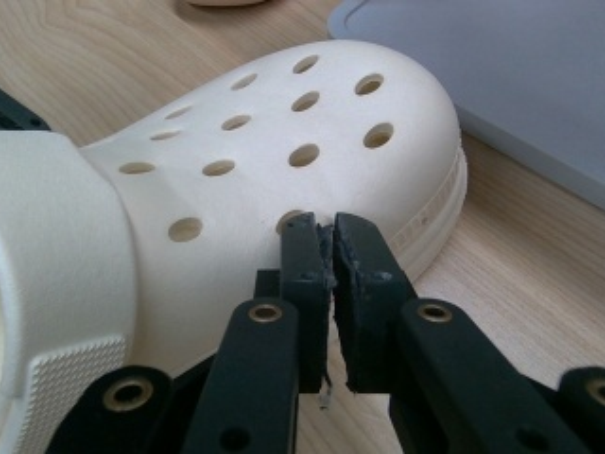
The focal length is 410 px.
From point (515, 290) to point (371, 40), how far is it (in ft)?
0.469

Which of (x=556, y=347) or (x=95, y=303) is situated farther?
(x=556, y=347)

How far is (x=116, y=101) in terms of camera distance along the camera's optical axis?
0.238 metres

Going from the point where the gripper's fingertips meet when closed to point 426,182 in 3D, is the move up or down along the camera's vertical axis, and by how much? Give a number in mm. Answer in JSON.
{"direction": "up", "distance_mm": 18}

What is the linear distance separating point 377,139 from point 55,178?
0.259ft

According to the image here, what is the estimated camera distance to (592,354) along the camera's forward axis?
0.140 meters

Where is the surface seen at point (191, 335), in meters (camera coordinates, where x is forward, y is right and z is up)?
(0.081, -0.022, -0.022)

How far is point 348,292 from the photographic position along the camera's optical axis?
78 millimetres

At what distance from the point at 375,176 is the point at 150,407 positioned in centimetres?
7.1

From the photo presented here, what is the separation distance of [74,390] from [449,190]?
11.2 centimetres

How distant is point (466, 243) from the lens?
16.5 centimetres

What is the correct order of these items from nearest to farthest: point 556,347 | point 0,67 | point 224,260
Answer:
point 224,260 → point 556,347 → point 0,67

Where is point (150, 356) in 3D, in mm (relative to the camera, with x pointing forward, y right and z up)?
(76, -28, -24)

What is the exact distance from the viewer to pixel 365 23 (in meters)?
0.222

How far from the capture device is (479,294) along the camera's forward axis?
0.155 metres

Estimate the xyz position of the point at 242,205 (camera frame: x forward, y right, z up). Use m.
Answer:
(0.090, -0.013, 0.005)

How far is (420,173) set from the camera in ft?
0.353

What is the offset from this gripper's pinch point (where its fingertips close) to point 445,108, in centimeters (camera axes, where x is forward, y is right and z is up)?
(0.9, 3.6, 4.1)

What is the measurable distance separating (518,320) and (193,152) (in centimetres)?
12.6

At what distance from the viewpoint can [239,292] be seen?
8.5 centimetres

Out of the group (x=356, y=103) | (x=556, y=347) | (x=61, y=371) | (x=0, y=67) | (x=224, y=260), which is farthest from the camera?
(x=0, y=67)

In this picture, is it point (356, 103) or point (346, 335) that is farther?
point (356, 103)

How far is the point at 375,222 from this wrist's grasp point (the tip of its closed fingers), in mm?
19

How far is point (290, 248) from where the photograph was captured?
0.082 metres

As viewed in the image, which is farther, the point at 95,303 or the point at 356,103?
the point at 356,103

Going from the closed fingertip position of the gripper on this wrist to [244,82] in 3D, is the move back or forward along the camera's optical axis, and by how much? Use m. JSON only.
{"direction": "forward", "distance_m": 0.026}

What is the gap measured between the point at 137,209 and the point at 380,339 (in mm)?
53
